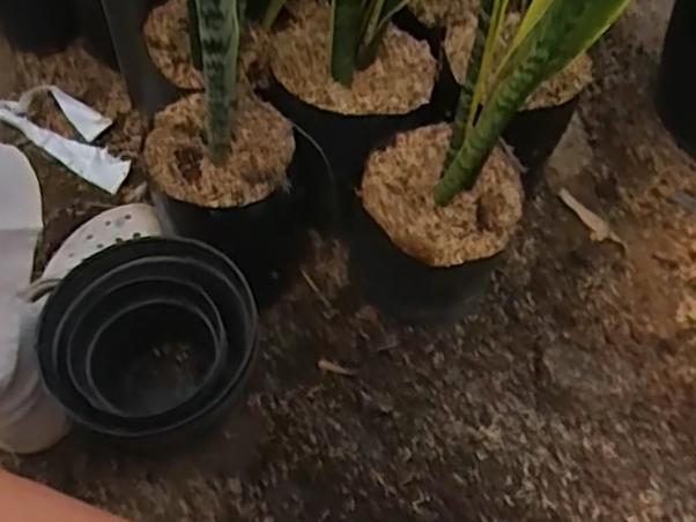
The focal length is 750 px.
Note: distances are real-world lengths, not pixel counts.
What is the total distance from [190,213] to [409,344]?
25.9cm

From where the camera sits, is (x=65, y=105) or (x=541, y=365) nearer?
(x=541, y=365)

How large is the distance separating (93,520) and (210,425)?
15.79 inches

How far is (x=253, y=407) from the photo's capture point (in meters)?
0.743

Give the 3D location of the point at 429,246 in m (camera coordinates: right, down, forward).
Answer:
(0.071, -0.013, 0.648)

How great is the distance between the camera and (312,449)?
2.235ft

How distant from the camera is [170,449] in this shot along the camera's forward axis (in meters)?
0.699

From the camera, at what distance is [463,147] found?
60.6 cm

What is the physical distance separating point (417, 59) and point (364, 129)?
0.092 meters

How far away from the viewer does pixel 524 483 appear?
0.586 m

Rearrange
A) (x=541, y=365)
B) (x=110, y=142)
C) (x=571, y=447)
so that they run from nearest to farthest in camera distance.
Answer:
(x=571, y=447)
(x=541, y=365)
(x=110, y=142)

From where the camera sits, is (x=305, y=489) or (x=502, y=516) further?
(x=305, y=489)

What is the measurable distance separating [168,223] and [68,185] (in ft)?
0.666

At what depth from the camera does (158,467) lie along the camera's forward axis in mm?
698

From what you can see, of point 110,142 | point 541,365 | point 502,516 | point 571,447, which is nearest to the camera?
point 502,516

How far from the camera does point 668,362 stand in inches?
29.69

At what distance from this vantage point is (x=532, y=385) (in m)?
0.716

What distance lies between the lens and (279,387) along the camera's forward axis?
752 mm

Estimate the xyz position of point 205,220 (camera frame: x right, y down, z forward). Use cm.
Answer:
(-14.5, -4.2, 75.9)

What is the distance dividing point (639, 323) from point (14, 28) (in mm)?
908

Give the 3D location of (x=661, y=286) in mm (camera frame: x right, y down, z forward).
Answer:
(341, 28, 811)

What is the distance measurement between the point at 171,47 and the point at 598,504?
1.906ft

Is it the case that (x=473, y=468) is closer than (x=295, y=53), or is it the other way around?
(x=473, y=468)
